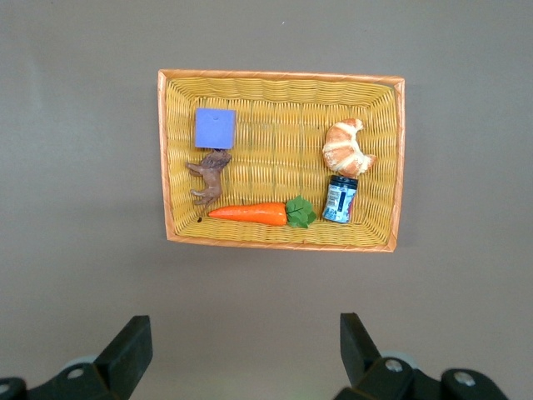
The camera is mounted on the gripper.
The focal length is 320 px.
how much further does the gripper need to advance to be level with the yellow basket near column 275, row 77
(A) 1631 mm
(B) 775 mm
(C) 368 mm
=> C
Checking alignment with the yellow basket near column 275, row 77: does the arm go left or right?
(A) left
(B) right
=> B
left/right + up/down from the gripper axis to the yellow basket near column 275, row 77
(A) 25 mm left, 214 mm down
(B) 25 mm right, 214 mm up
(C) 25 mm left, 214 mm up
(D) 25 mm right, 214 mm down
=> B
